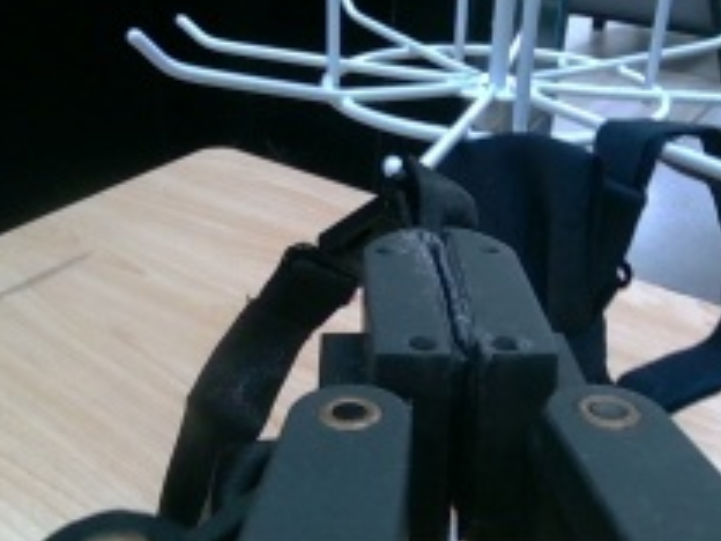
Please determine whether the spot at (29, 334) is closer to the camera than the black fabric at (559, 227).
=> No
